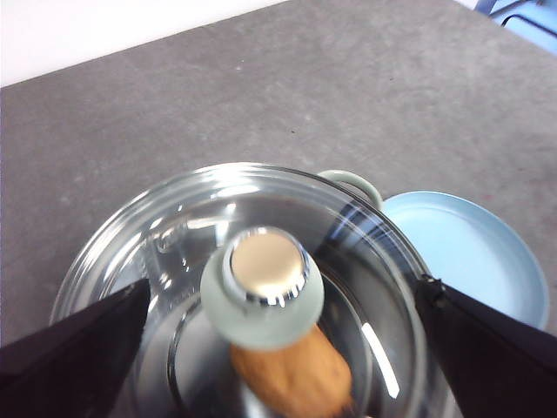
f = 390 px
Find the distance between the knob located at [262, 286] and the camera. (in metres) 0.204 meters or so.
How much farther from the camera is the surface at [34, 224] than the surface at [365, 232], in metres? The surface at [34, 224] is 0.123 meters farther back.
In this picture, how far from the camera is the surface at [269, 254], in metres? Close to 0.214 meters.
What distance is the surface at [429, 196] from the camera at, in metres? About 0.496 meters.
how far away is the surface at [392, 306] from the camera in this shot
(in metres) 0.294 meters from the camera.
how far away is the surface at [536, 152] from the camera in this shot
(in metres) That's 0.584 meters.
